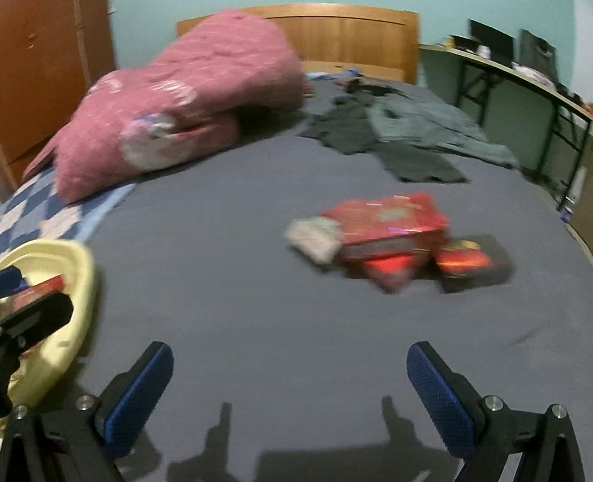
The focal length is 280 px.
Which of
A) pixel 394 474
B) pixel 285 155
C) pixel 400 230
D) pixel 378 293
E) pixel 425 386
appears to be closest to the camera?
pixel 425 386

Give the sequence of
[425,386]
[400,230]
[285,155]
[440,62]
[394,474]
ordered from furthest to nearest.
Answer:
1. [440,62]
2. [285,155]
3. [400,230]
4. [394,474]
5. [425,386]

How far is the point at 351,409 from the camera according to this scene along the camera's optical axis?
15.4cm

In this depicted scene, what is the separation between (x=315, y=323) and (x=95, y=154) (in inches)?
17.12

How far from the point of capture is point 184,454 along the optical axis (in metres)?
0.129

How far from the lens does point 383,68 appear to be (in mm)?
1286

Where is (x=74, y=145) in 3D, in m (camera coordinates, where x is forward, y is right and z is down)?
(0.343, -0.380, -0.177)

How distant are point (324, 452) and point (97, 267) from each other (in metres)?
0.313

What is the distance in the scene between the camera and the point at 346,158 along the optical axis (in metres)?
0.444

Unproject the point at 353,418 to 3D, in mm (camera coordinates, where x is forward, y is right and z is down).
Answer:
(149, 38, 113)

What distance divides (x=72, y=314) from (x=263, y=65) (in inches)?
19.43

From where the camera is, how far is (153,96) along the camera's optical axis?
0.366 meters

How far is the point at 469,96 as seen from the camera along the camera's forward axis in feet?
3.690

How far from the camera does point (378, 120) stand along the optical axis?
1.618ft

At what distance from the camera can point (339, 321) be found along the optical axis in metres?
0.210

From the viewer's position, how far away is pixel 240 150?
0.497 m

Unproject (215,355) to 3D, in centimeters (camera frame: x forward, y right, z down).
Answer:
(19.0, -6.1, 8.6)

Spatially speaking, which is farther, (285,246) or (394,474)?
(285,246)

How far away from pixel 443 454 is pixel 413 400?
4.6 cm

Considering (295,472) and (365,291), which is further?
(365,291)

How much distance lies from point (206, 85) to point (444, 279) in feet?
1.452

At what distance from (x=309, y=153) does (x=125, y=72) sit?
28.82 inches

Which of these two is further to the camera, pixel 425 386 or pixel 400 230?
pixel 400 230
